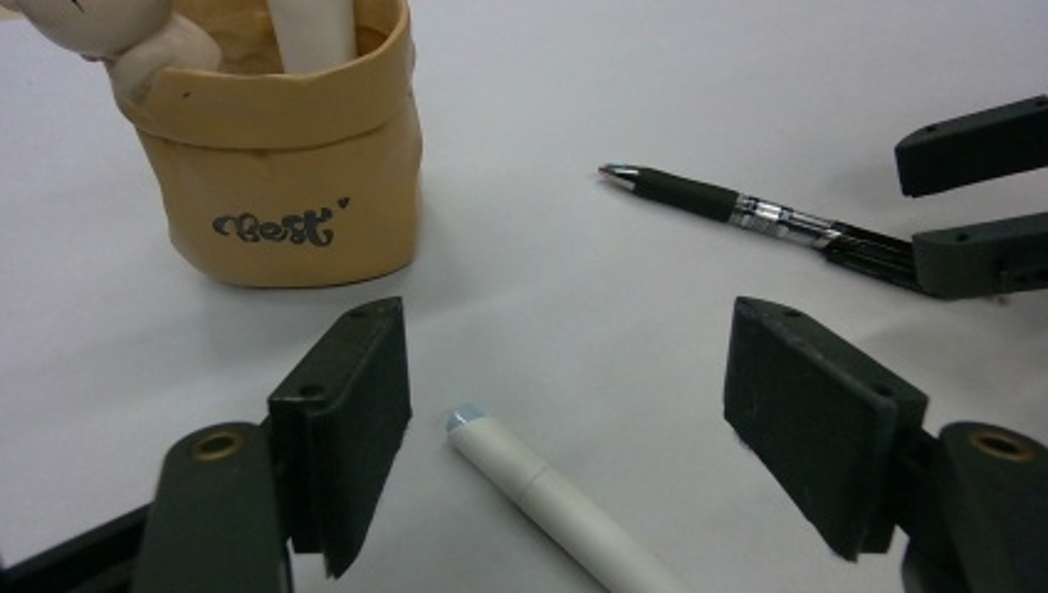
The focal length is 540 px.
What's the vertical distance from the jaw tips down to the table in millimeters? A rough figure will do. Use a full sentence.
To bring its tips level with the table, the hand must descend 54 millimeters.
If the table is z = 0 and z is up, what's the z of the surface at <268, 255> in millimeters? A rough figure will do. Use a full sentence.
Relative to the table, the height of the surface at <268, 255> is 24 millimeters.
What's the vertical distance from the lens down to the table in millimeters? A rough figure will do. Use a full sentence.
The lens's height over the table is 145 millimeters.
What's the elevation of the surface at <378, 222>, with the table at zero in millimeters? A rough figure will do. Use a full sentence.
Measured up from the table, the surface at <378, 222> is at 31 millimeters.
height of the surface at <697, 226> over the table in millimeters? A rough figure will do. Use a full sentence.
Measured up from the table, the surface at <697, 226> is at 0 millimeters.
